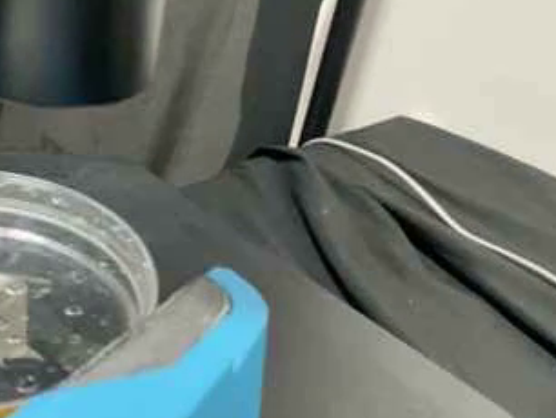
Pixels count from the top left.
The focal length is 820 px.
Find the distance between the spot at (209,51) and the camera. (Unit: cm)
87 cm.
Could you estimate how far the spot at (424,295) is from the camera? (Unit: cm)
59 cm.
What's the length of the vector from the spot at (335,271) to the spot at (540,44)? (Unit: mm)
373 mm.
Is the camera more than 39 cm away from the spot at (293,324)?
No.
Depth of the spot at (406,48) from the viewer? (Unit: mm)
910 mm.
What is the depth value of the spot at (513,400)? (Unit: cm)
52 cm.
